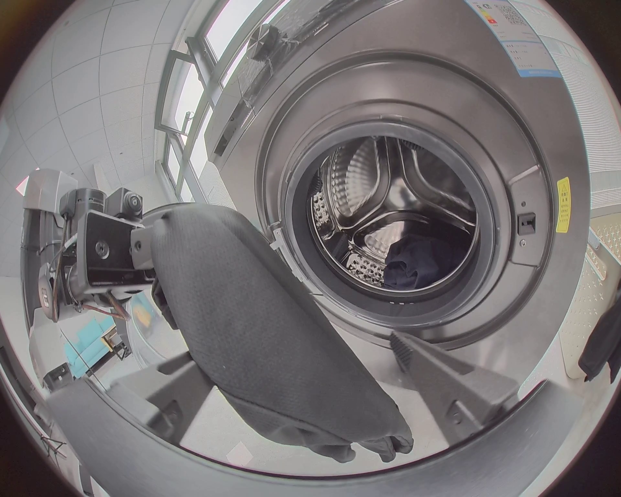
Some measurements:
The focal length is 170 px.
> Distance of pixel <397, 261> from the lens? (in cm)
About 37.7 centimetres.
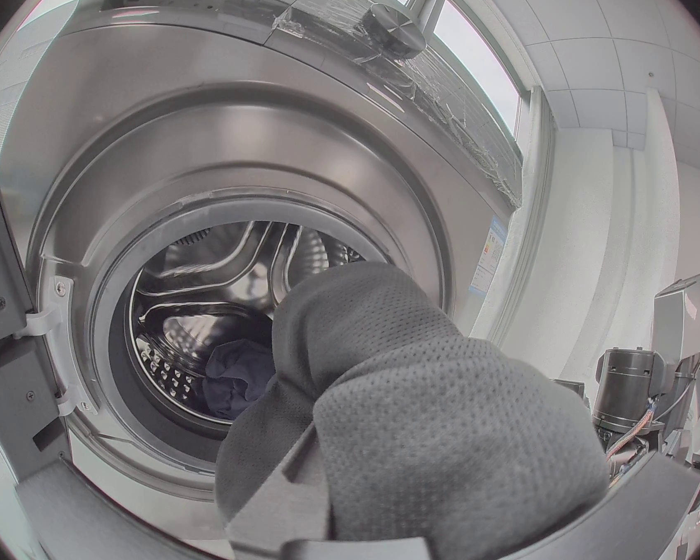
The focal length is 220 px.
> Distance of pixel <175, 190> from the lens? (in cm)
About 10.9 centimetres.
